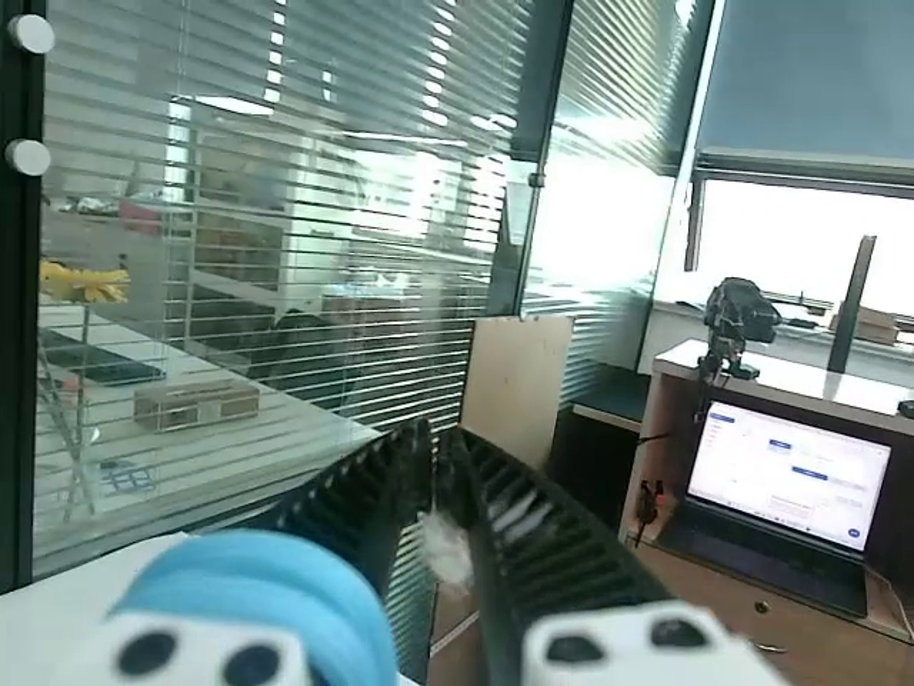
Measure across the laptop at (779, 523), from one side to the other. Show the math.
Physical span ≈ 31.6 cm
Opposite edges: (761, 580), (812, 425)
Span in pixels = √((812 − 761)² + (580 − 425)²) = 163 px
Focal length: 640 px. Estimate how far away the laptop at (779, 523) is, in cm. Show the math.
Distance from the camera = focal length × physical span ÷ span in pixels = 640 × 31.6 ÷ 163 = 124.1 cm
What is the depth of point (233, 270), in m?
0.784
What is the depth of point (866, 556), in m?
1.203
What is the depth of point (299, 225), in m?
0.849
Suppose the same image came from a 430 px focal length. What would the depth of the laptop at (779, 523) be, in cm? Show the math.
Distance from the camera = focal length × physical span ÷ span in pixels = 430 × 31.6 ÷ 163 = 83.4 cm
